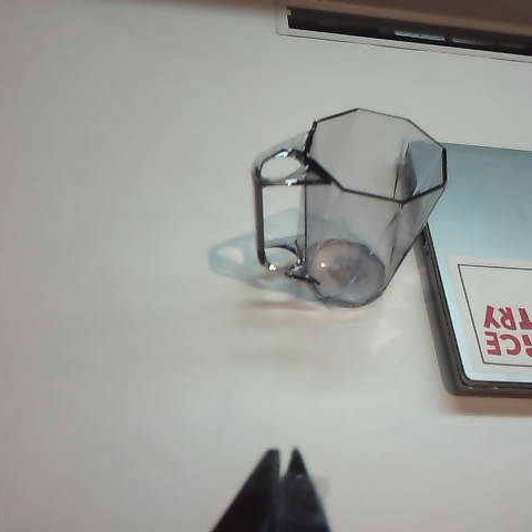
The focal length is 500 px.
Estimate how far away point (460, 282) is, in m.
0.332
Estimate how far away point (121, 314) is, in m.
0.299
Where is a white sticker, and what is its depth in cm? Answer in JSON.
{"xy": [527, 316], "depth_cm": 32.3}
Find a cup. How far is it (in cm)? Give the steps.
Pixel: (369, 174)
Opposite edges: (291, 277), (383, 114)
Apparent size = √((383 − 291)² + (277 − 114)²) = 187 px
Real size ≈ 11.7 cm
Depth = focal length × real size / apparent size = 500 × 11.7 / 187 = 31.3 cm
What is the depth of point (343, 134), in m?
0.300
